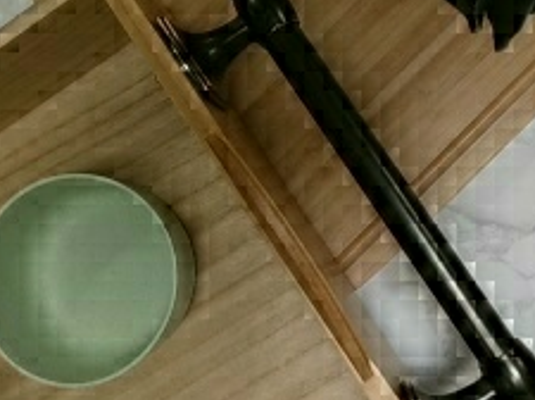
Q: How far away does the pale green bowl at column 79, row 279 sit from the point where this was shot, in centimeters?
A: 43.9 cm
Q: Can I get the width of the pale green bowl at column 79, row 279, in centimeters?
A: 11.5 cm
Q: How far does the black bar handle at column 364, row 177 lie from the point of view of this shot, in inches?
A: 14.8 in
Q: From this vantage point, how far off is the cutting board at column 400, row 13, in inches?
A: 18.0 in
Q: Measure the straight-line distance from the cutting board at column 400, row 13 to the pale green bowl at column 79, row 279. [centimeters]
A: 25.4 cm
